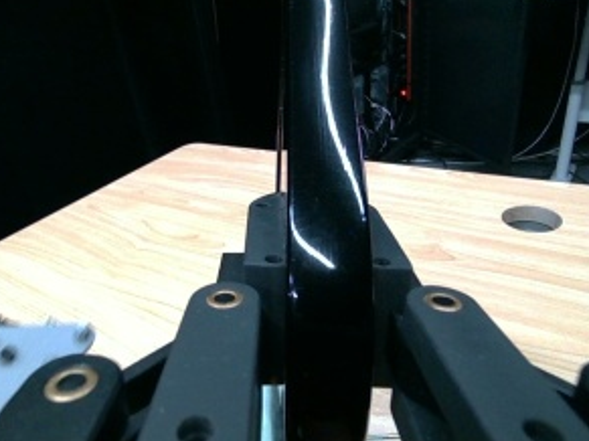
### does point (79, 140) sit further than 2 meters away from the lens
no

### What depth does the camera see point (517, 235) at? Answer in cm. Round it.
40 centimeters

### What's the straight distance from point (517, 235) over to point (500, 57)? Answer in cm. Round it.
129 centimeters

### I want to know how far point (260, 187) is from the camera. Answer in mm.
566 millimeters

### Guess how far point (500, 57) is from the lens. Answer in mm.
1465 millimeters

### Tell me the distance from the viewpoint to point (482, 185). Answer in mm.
489 millimeters

